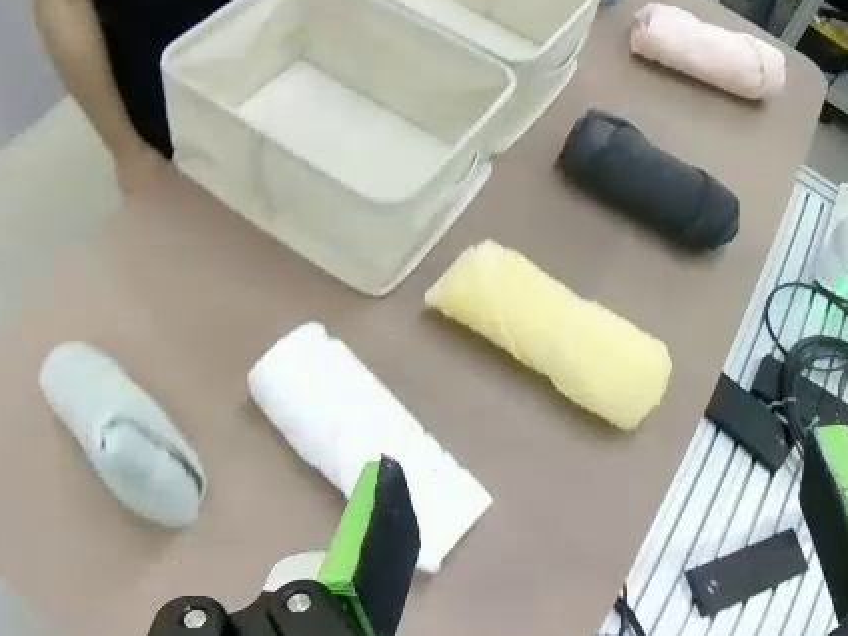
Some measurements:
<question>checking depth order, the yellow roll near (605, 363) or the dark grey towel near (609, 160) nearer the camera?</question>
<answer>The yellow roll.</answer>
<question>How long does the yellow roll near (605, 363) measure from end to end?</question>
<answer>Around 21.7 cm.</answer>
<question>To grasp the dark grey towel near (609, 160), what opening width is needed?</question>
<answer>Around 8.0 cm.</answer>
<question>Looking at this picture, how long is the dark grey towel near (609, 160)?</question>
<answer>Around 20.7 cm.</answer>
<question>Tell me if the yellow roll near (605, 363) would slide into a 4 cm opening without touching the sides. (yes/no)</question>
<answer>No.</answer>
